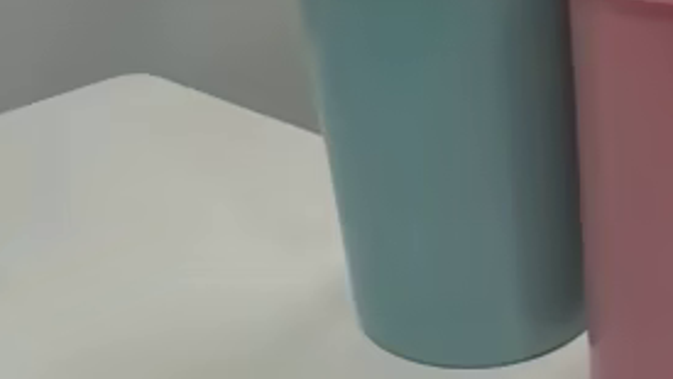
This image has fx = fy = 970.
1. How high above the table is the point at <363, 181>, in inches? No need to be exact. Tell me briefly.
The point at <363, 181> is 4 in above the table.
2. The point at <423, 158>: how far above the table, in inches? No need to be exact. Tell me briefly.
The point at <423, 158> is 5 in above the table.
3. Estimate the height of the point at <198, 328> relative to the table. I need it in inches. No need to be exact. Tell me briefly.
The point at <198, 328> is 0 in above the table.
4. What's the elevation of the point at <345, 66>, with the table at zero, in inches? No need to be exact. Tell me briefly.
Relative to the table, the height of the point at <345, 66> is 7 in.
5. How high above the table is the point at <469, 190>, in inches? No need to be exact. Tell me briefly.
Relative to the table, the height of the point at <469, 190> is 4 in.
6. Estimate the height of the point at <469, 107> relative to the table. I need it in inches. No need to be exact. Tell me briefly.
The point at <469, 107> is 6 in above the table.
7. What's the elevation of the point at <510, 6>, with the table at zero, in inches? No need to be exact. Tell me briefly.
Relative to the table, the height of the point at <510, 6> is 8 in.
